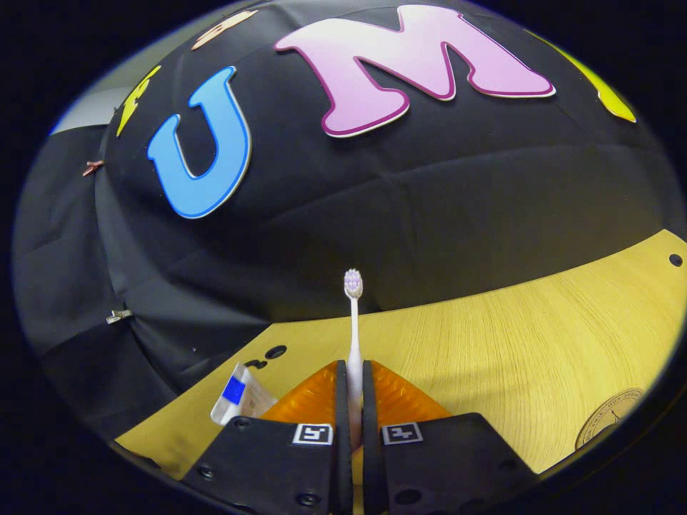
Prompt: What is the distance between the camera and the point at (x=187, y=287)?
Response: Close to 51.8 cm.

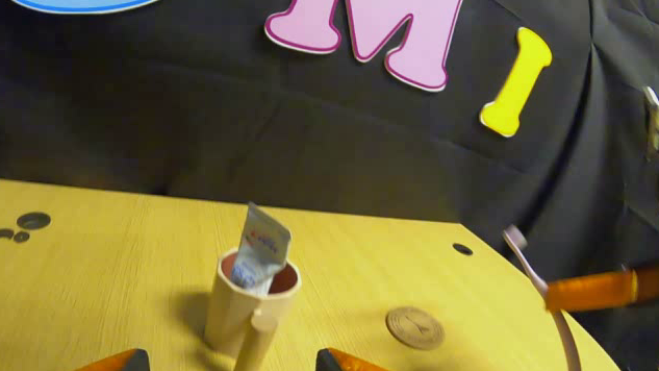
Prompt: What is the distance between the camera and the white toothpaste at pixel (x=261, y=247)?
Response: Close to 24.6 cm.

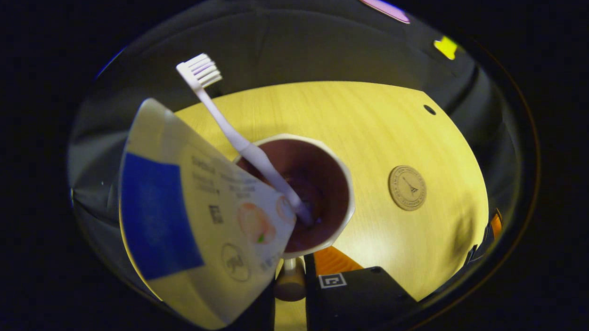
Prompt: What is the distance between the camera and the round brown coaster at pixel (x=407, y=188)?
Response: Close to 19.1 cm.

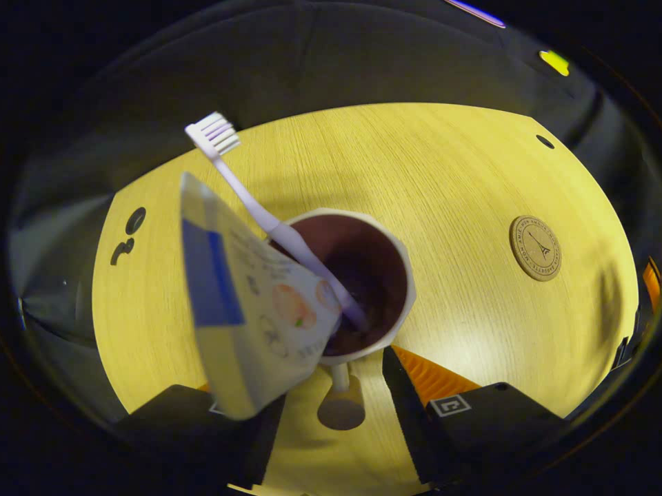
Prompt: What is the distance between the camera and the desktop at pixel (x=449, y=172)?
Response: Close to 23.0 cm.

